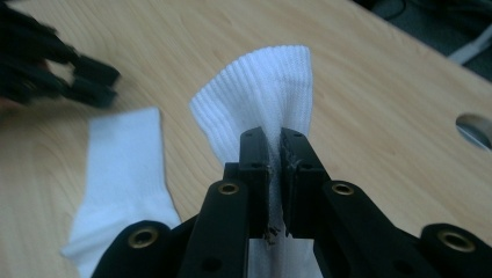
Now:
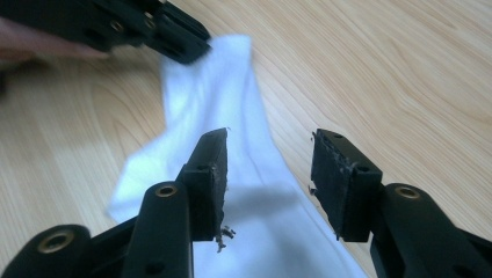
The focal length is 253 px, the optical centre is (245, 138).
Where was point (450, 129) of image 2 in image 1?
hidden
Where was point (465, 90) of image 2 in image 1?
[323, 146]
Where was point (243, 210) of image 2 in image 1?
hidden
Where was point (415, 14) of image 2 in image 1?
hidden
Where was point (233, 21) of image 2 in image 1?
[155, 93]
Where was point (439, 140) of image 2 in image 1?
hidden
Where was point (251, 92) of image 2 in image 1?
[156, 148]
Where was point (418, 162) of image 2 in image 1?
hidden
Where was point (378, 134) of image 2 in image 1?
hidden
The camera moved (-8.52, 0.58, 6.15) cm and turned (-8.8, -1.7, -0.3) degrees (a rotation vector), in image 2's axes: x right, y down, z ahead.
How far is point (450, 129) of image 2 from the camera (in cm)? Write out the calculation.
In image 1: hidden, so can't triangulate
Depth by eye ≈ 18.4 cm
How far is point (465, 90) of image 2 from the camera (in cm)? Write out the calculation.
In image 1: (323, 146)
Lens distortion: small
Without the rotation = (323, 146) rotated by (8.8, 1.7, 0.3) degrees = (332, 107)
Shift in x = 332 - 465 = -133 px
Pixels from centre = 332 - 245 = 87 px
Depth = (focal length · move right - pixels from centre · move ahead) / shift = (253 · (-8.52) - 87 · 6.15) / (-133) = (-2155.56 - 535.05) / (-133) = -2690.61 / (-133) = 20.2 cm
